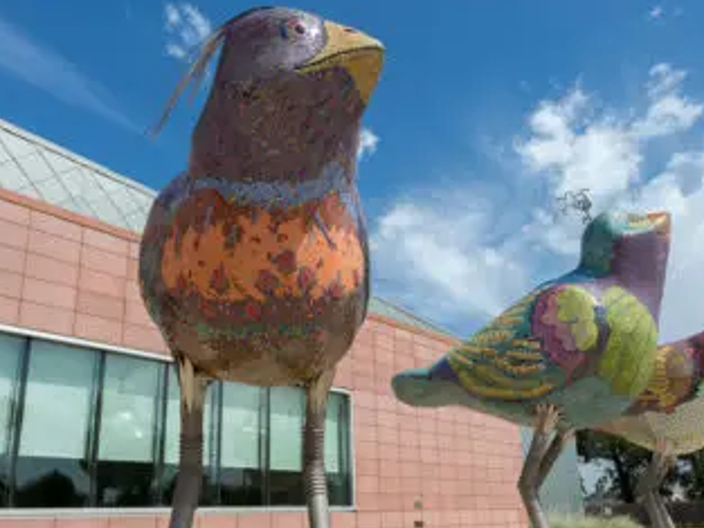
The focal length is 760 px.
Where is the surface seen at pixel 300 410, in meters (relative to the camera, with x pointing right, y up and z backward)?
(-0.83, -2.37, -12.29)

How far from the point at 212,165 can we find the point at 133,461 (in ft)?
25.8

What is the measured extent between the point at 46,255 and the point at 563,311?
22.4 ft

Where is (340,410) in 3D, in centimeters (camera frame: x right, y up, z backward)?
(-18, -249, -1292)

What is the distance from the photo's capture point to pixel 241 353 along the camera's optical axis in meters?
3.35

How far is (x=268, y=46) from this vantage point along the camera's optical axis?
297cm

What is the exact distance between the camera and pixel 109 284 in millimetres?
10353

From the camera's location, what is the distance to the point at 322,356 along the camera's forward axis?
136 inches

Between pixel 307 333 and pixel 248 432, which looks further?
pixel 248 432

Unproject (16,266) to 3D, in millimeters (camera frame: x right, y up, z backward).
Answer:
(-4060, -26, -9372)

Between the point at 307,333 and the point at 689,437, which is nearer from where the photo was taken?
the point at 307,333

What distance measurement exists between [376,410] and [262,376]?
399 inches

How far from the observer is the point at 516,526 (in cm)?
1626

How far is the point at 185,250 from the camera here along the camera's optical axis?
10.7 feet

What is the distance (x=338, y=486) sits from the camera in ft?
41.0

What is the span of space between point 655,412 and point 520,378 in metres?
2.77

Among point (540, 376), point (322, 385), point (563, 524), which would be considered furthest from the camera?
point (563, 524)

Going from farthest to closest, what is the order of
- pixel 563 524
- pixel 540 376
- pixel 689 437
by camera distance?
pixel 563 524
pixel 689 437
pixel 540 376

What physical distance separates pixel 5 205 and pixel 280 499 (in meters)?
5.73

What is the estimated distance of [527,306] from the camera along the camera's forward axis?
233 inches

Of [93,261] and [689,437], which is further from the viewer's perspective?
[93,261]

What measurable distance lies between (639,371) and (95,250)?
7402 millimetres

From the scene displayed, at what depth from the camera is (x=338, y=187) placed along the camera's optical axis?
3.25 m
